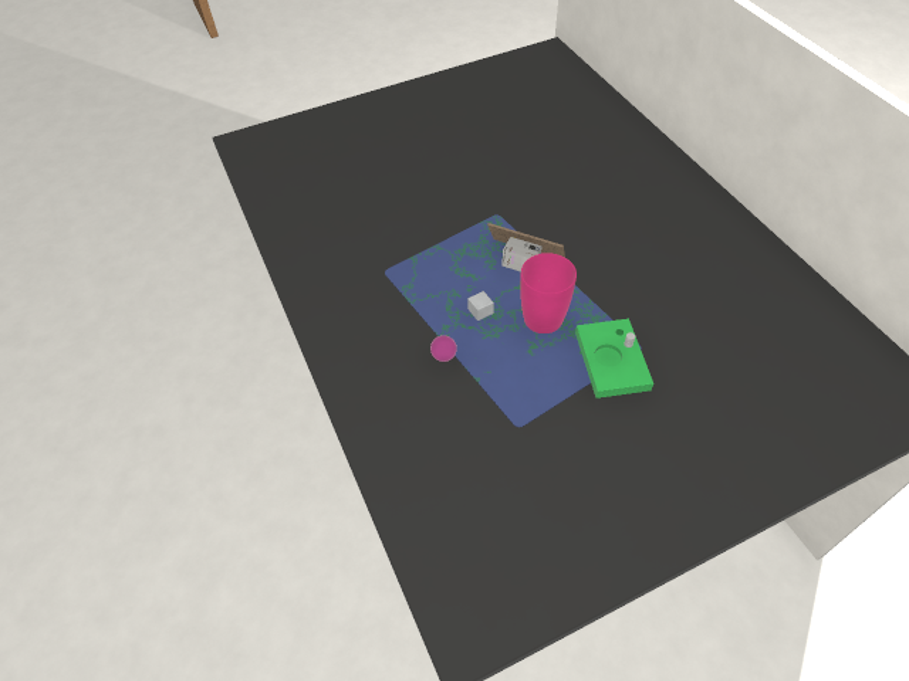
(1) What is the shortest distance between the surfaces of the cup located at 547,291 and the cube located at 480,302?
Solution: 0.048 m
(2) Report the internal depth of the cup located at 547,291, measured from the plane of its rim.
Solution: 0.107 m
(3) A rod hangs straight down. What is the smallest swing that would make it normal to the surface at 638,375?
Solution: 0°
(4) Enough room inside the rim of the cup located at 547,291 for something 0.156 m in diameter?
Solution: no
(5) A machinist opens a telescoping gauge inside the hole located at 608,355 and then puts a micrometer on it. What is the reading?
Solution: 0.045 m
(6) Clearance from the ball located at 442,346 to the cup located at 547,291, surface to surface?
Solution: 0.126 m
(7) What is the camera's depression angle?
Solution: 53°
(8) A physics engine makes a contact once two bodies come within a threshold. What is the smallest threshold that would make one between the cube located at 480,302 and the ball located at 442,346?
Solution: 0.071 m
